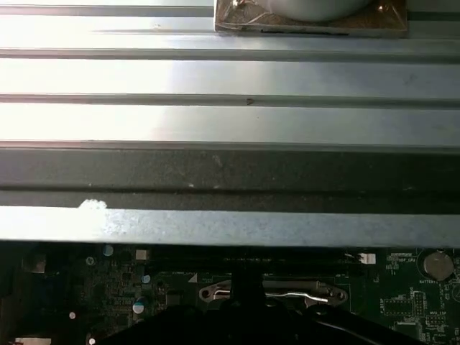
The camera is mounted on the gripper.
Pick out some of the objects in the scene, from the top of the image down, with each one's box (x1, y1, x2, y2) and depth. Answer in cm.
1. green circuit board: [65, 246, 460, 345], 19.8 cm
2. white object: [135, 249, 148, 260], 18.4 cm
3. white object: [359, 253, 377, 264], 18.3 cm
4. white object: [141, 275, 151, 284], 19.3 cm
5. white object: [132, 302, 144, 315], 19.0 cm

